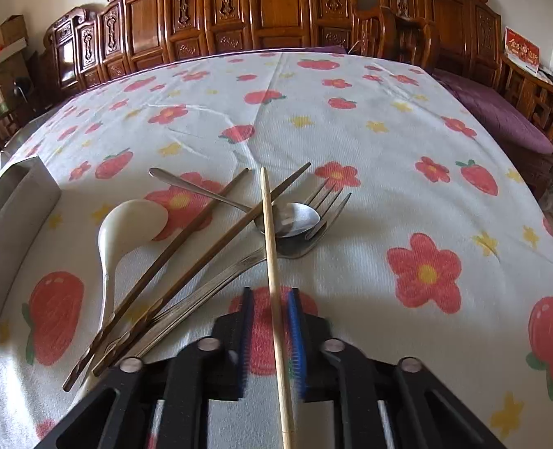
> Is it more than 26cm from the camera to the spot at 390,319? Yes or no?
no
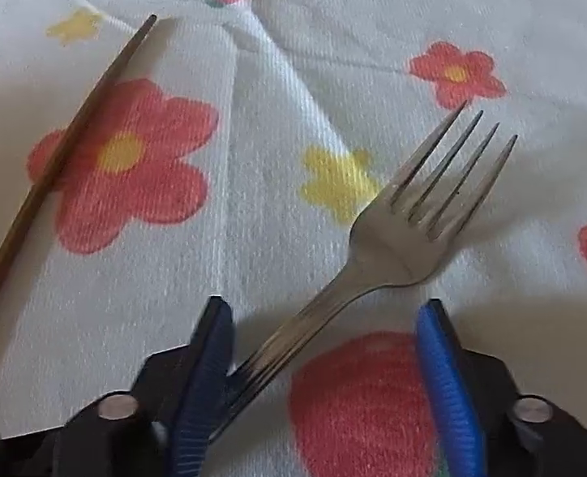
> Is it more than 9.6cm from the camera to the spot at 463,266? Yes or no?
yes
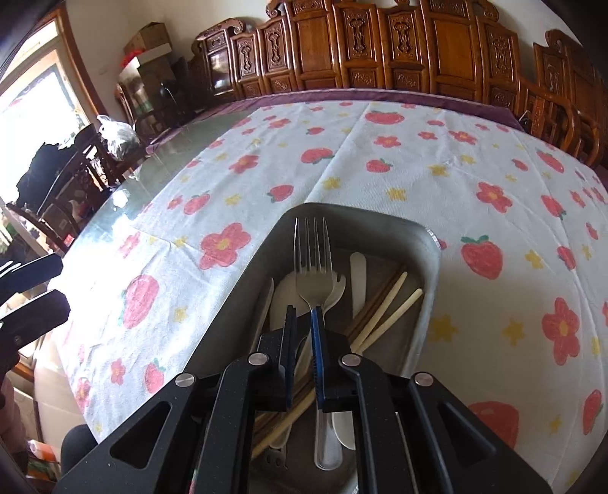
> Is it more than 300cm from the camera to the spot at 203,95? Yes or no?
no
